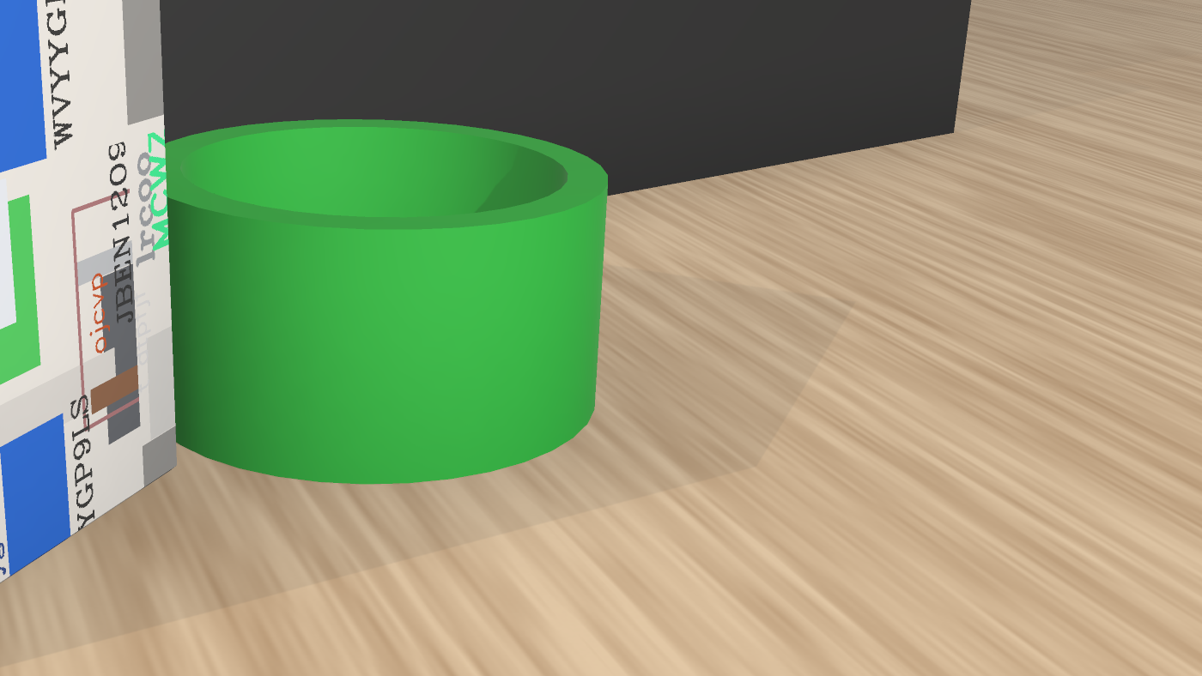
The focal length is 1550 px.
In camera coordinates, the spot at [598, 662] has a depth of 22.9 cm.
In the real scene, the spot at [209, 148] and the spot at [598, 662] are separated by 14.9 cm, point to point.
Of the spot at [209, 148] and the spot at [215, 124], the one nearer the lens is the spot at [209, 148].
